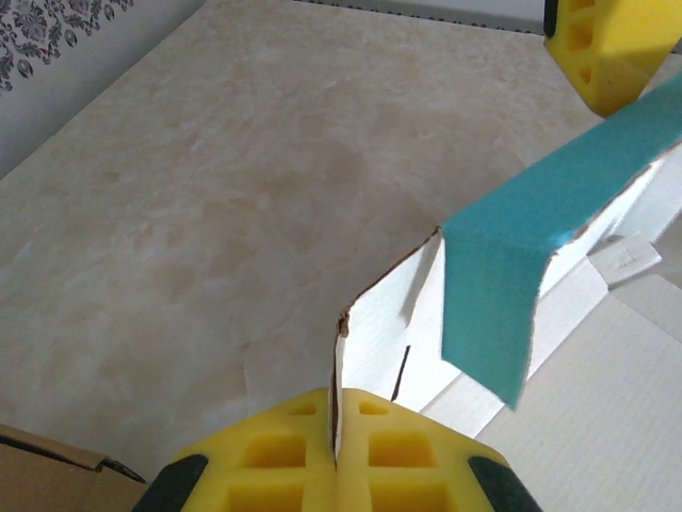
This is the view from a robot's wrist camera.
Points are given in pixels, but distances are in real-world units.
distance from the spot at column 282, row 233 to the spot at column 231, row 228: 0.038 metres
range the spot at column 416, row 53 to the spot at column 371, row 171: 0.206 metres
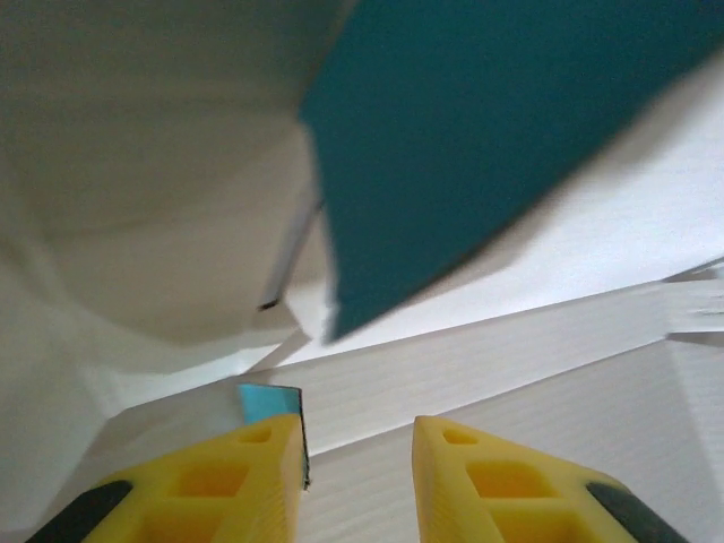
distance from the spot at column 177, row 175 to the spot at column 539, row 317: 0.152 metres
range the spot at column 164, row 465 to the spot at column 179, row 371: 0.055 metres
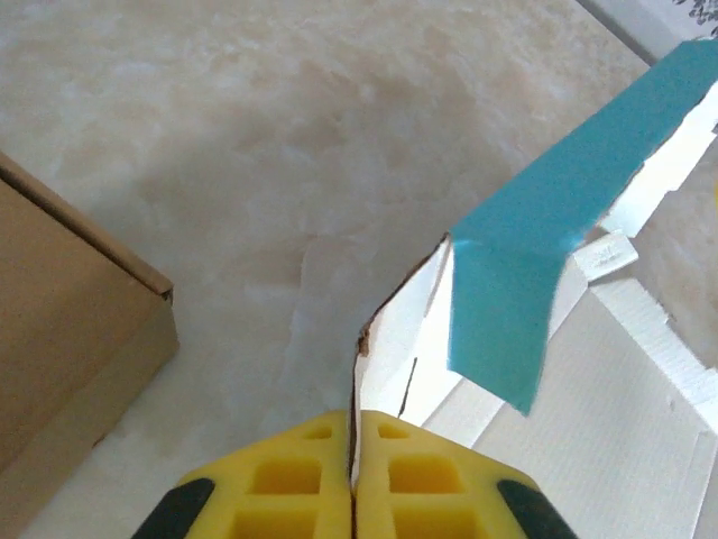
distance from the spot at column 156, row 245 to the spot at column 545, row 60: 0.386 metres
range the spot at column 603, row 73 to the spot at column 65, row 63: 0.465 metres
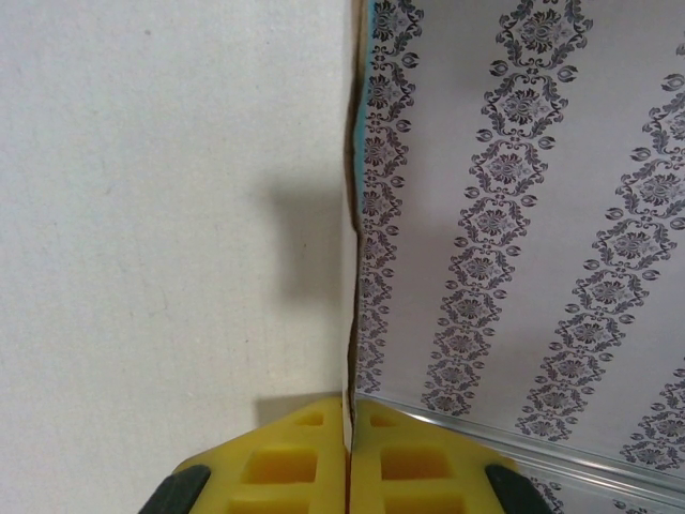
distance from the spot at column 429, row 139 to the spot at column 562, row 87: 0.120 metres
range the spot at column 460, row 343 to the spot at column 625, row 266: 0.206 metres
